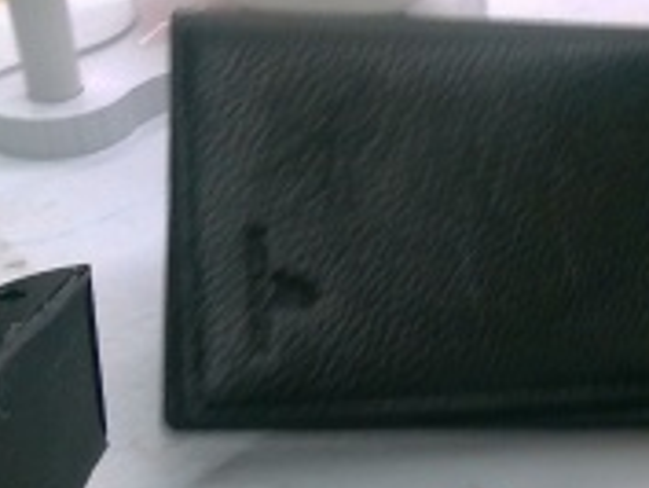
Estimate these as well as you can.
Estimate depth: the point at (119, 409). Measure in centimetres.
18.8 cm.
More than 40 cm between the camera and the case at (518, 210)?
Nope.
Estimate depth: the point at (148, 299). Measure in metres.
0.222 m.
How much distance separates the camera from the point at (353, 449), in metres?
0.180 m.
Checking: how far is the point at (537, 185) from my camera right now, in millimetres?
184 mm.
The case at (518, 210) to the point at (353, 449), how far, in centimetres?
6.6 cm.
